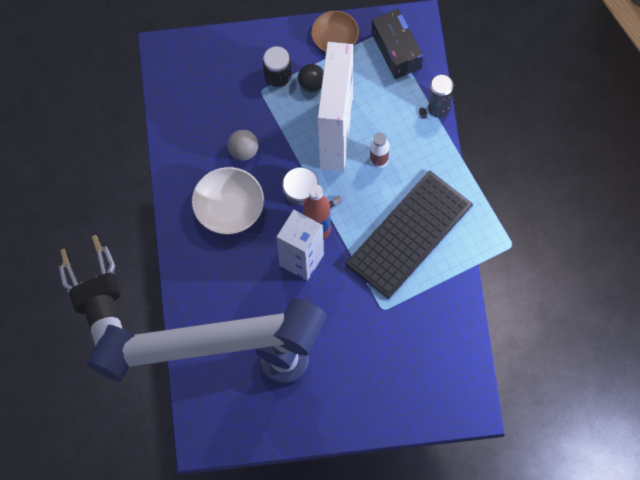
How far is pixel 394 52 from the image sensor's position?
435.3cm

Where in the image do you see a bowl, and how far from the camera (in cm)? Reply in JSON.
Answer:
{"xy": [228, 200], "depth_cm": 431.1}

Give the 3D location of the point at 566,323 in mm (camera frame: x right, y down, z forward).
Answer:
(662, 224, 5018)

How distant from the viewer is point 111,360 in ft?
12.68

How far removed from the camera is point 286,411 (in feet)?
13.57

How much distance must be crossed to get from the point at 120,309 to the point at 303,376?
103.7 centimetres

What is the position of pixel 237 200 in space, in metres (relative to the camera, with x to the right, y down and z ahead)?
(-0.190, -0.091, 4.311)

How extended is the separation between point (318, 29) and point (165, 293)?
2.441 ft

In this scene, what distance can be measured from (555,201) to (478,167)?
233 mm

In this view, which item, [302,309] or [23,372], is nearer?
[302,309]

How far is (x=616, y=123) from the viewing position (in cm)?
522.2

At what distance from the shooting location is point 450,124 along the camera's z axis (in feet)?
14.35

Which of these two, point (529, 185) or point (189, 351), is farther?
point (529, 185)

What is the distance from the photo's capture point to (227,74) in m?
4.43

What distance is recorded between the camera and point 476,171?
5.18m

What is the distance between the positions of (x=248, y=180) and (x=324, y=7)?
120.1 cm

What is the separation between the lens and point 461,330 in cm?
419.5

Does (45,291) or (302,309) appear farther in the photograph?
(45,291)
